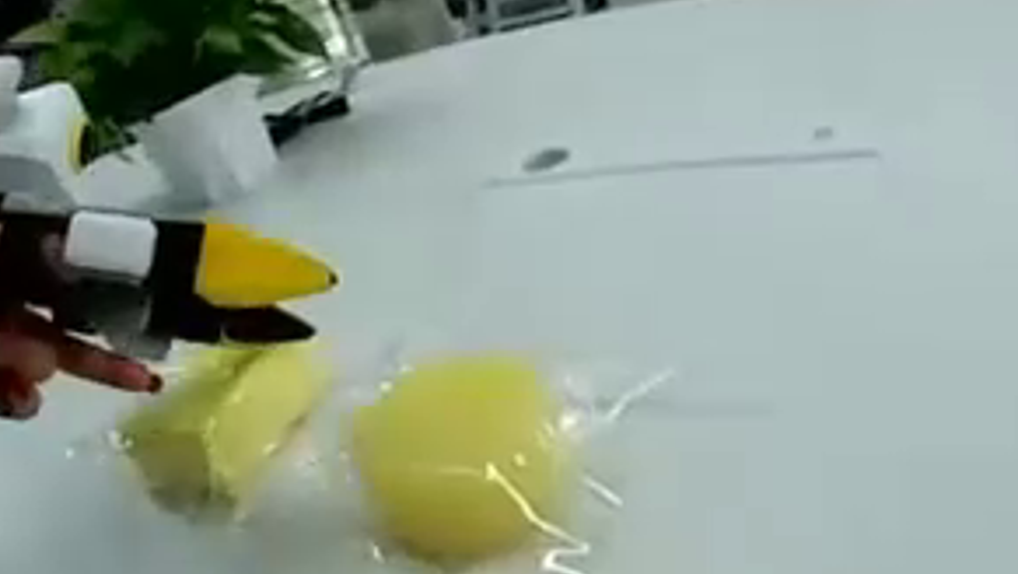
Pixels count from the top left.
### Suppose the round block at (467,456) leans over sideways onto the potted plant. Which side of the round block at (467,456) should be propped, right or left, camera's view?
left

### Which side of the round block at (467,456), left or right as the camera sees it, would you poke so that it slides farther from the square block at (215,421)?
left

### Which way does the potted plant travel if it's shoved outward, away from the photo's middle, left or right?
left

### If someone said the potted plant is farther from the camera than the square block at (215,421), would they be right or wrong?
right

### Calling sorted(objects, key=lambda o: o.y) on pixel coordinates with y pointing down, which is last, the potted plant or the square block at (215,421)?
the square block

### To bring the camera into contact with one of the square block at (215,421) or the potted plant, which needs more travel?
the potted plant

